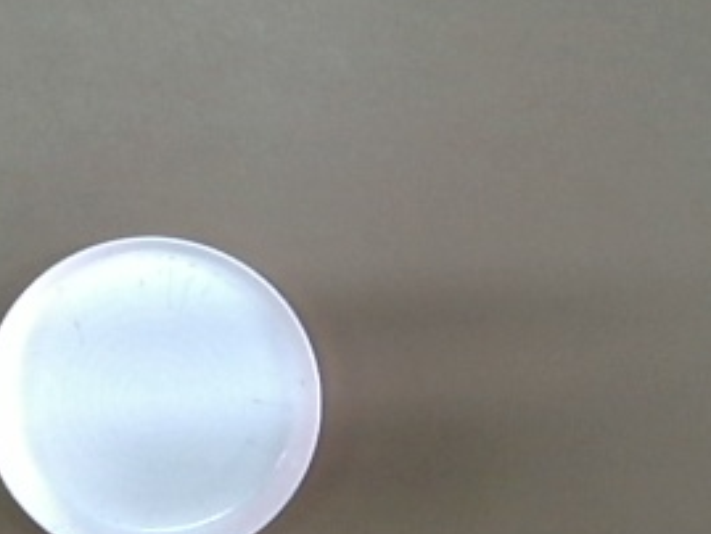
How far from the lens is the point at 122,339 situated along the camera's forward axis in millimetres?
560

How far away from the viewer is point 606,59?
1.897ft

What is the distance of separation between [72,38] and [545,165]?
26.8 cm

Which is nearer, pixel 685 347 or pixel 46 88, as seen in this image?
pixel 46 88

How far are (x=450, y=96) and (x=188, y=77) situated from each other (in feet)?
0.469

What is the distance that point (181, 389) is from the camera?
1.859 ft

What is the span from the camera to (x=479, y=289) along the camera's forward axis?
1.916 feet

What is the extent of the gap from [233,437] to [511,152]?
0.221m

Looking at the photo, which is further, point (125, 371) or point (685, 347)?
point (685, 347)

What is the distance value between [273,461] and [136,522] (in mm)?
86

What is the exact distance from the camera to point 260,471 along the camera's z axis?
0.574 metres

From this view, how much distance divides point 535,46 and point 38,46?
270 mm

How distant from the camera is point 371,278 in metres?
0.575

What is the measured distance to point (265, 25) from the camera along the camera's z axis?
55.2 cm

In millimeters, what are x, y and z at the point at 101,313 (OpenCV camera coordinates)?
(-141, 26, 556)

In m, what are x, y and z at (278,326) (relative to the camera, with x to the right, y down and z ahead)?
(-0.043, 0.033, 0.562)

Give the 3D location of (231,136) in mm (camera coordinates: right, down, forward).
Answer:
(-69, -71, 556)

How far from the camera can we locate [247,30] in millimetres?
551

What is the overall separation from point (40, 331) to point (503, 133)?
0.910ft

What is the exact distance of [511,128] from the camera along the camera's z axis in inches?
22.67
